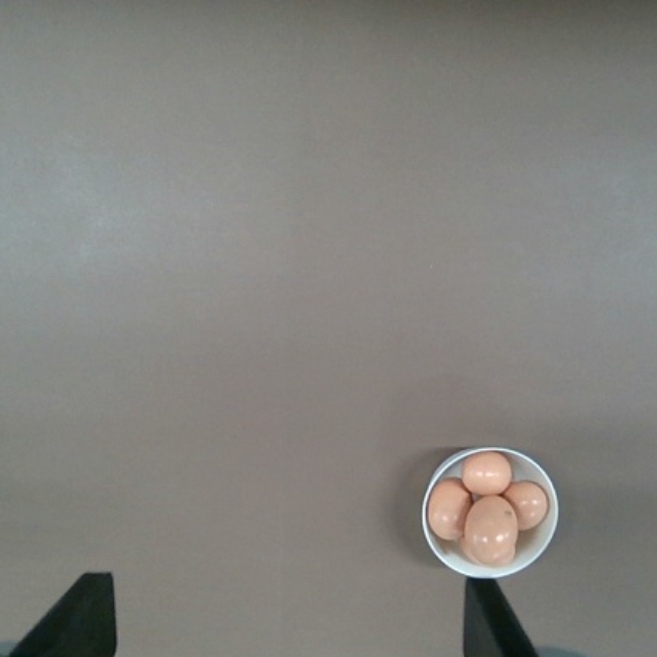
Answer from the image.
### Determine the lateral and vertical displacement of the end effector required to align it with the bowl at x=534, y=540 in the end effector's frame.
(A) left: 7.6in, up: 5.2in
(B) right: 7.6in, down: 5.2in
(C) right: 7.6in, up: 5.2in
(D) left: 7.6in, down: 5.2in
(B)

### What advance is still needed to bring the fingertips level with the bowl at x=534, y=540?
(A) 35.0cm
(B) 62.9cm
(A)

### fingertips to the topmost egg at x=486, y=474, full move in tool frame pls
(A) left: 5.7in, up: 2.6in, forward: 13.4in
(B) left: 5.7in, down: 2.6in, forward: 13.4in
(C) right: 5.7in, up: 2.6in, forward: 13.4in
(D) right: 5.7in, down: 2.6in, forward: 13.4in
(D)

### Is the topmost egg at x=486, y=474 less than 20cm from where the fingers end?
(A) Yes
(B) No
(B)

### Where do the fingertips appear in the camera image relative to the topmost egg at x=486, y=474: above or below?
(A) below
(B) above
(A)

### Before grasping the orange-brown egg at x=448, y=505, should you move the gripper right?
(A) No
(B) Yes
(B)

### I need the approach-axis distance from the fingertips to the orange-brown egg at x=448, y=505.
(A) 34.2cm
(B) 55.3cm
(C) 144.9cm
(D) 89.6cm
(A)

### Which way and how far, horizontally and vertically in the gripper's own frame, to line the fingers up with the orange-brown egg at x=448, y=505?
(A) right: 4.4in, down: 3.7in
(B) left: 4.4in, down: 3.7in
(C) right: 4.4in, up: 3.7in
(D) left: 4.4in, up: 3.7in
(A)

